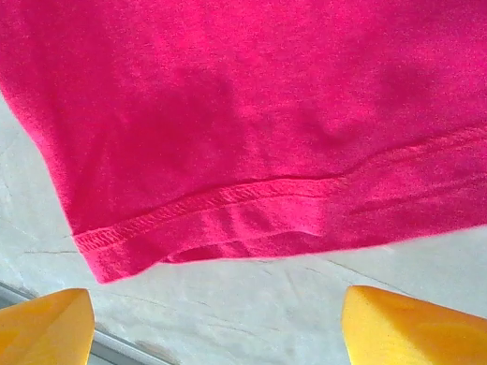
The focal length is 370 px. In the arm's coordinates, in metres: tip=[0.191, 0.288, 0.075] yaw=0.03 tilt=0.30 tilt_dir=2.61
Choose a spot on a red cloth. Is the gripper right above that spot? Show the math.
Red cloth: pixel (229, 98)
Where the gripper would land: (253, 210)
Error right in the image ~ -0.010 m
Error up in the image ~ 0.045 m
Image right, in the arm's axes = (cos(yaw), sin(yaw)) = (cos(0.03), sin(0.03)) = (1.000, 0.030)
Image up, in the arm's axes = (-sin(yaw), cos(yaw)) = (-0.030, 1.000)
Move = error right * image right + error up * image up = -0.010 * (1.000, 0.030) + 0.045 * (-0.030, 1.000) = (-0.011, 0.045) m
Goal = tip + move = (0.191, 0.288) + (-0.011, 0.045) = (0.180, 0.333) m
Distance to move = sqrt((-0.011)**2 + 0.045**2) = 0.046 m
Lined up (within 0.02 m)? 0.046 >= 0.02, so no
